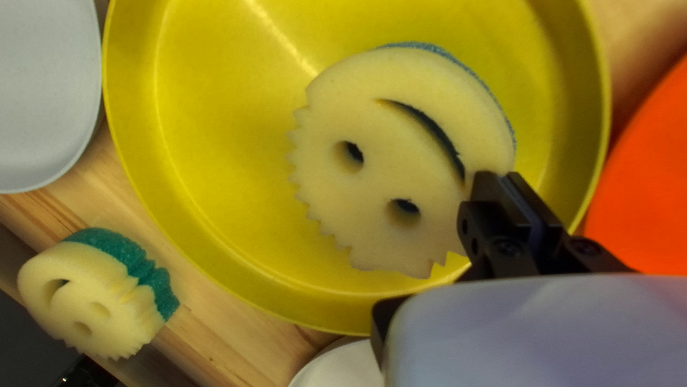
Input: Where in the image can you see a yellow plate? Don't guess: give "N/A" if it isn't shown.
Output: <215, 134>
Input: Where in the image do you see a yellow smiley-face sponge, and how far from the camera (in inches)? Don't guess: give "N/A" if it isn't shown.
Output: <386, 161>, 6.3 inches
